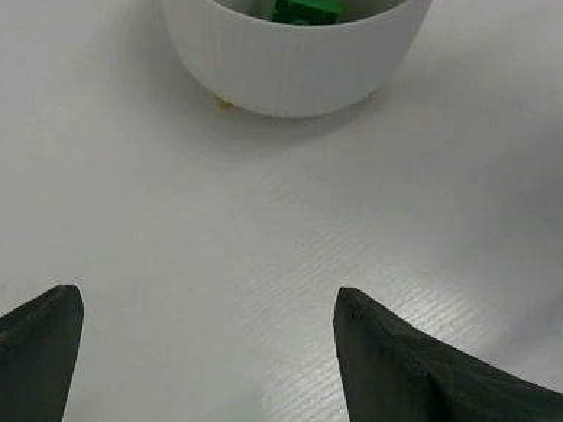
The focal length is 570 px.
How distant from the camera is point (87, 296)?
0.289 m

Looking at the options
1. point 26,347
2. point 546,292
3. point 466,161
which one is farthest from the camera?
point 466,161

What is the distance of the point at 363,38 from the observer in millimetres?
263

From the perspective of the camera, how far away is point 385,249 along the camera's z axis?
0.312 meters

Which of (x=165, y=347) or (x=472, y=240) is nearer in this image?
(x=165, y=347)

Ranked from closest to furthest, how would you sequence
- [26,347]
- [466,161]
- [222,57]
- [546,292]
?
[26,347]
[222,57]
[546,292]
[466,161]

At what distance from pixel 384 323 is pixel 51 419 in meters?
0.077

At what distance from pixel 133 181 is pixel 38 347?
0.212 metres

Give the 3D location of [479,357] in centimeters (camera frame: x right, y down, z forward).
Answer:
(10.0, 7.5, 29.3)

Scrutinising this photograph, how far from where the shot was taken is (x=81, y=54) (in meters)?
0.351

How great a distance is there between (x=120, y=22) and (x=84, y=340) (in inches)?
8.13

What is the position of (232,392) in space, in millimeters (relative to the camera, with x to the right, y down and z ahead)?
(-25, 90, 275)

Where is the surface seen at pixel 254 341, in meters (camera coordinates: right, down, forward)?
(-0.014, 0.067, 0.287)

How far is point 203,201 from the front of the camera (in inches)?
12.44

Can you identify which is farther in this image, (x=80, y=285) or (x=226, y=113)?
(x=226, y=113)

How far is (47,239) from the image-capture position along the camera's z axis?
29.9 cm

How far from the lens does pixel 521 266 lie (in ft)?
1.032

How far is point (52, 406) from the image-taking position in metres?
0.123

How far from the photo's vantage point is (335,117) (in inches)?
13.55

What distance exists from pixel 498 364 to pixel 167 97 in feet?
0.776

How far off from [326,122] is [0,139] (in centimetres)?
19.4

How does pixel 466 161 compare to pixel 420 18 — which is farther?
pixel 466 161

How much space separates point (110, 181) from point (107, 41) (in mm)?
100
